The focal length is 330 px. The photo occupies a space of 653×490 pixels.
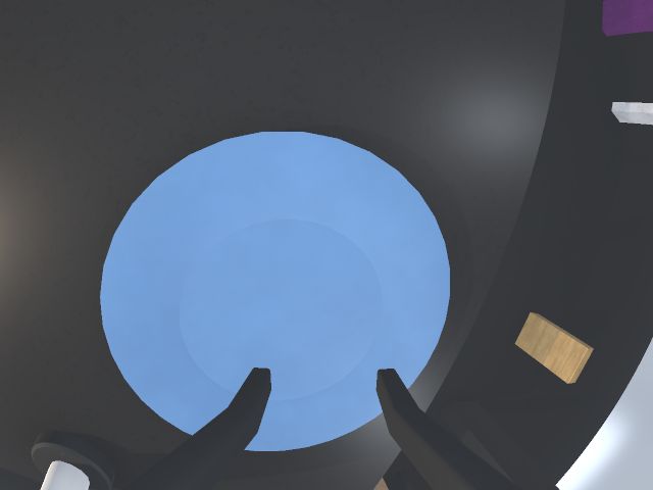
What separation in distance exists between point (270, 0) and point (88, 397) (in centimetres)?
32.3

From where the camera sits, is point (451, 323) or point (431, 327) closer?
point (431, 327)

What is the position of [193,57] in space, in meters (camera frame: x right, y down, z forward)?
(-0.079, -0.111, 0.164)

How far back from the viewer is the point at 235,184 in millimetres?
182

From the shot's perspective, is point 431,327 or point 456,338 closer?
point 431,327

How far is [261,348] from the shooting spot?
22.4 centimetres

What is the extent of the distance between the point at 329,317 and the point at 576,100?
66.70 inches

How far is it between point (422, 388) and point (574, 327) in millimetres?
2014

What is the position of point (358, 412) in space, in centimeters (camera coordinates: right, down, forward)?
(2.7, 14.2, 25.5)

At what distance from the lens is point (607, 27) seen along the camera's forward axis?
105.9cm

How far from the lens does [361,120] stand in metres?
0.20

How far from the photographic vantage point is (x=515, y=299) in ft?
4.44

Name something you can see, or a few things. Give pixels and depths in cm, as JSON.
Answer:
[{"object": "plate", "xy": [274, 285], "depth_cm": 21.3}]

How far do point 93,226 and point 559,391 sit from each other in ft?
8.83

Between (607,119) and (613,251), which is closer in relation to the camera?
(607,119)

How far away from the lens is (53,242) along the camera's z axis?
0.17 m

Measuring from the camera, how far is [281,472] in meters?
0.27

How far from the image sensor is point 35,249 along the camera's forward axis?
6.48 inches
